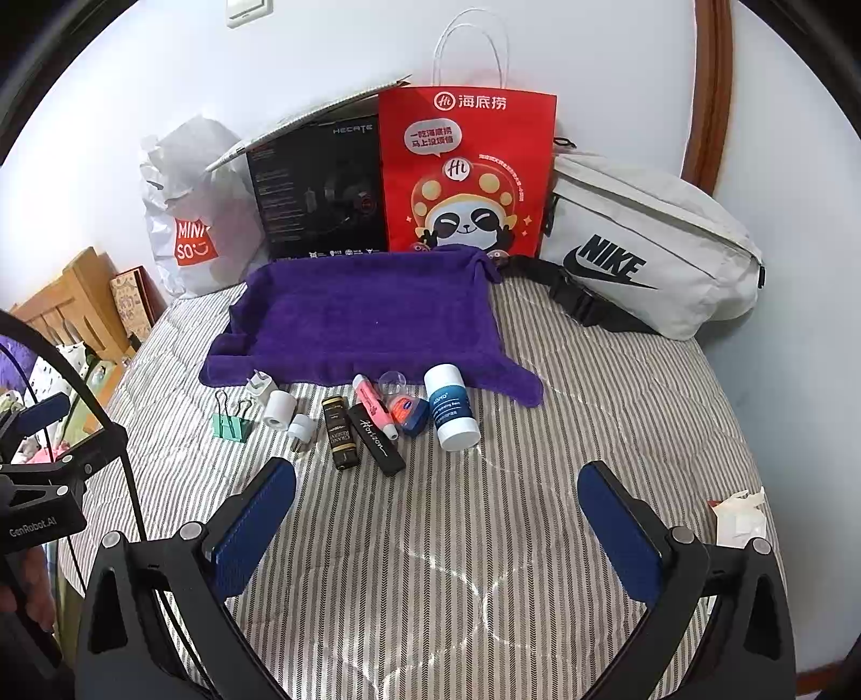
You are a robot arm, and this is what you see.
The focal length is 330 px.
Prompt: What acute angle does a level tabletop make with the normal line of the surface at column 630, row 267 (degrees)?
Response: 7 degrees

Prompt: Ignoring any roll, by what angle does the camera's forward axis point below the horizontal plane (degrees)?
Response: 44 degrees

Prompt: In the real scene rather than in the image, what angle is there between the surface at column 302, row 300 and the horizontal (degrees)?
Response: 2 degrees

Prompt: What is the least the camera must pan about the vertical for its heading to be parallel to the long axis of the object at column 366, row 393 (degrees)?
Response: 29 degrees

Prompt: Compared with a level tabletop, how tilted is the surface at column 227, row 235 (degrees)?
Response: 77 degrees

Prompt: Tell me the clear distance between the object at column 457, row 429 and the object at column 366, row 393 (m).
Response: 0.033 metres

